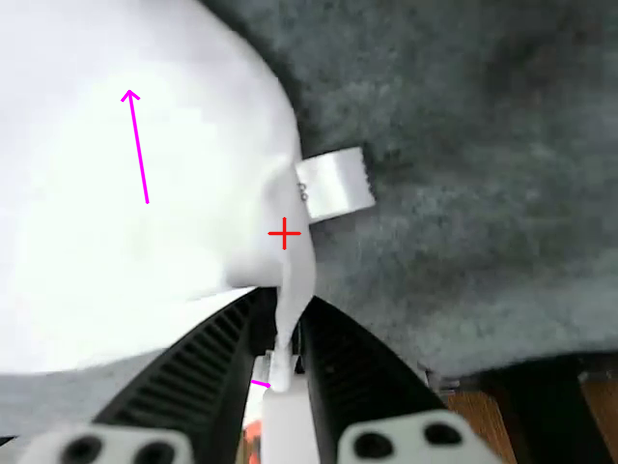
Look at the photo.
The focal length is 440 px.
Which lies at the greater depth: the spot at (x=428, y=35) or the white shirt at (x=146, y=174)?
white shirt at (x=146, y=174)

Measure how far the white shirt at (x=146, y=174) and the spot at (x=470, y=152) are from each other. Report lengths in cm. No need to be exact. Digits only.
9

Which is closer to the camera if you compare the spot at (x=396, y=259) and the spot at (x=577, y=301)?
spot at (x=396, y=259)

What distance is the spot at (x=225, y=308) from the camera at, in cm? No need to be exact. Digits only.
12

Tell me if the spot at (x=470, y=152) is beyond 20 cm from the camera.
nope

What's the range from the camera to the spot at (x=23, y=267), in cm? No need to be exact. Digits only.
15

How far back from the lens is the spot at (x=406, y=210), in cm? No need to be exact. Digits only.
14

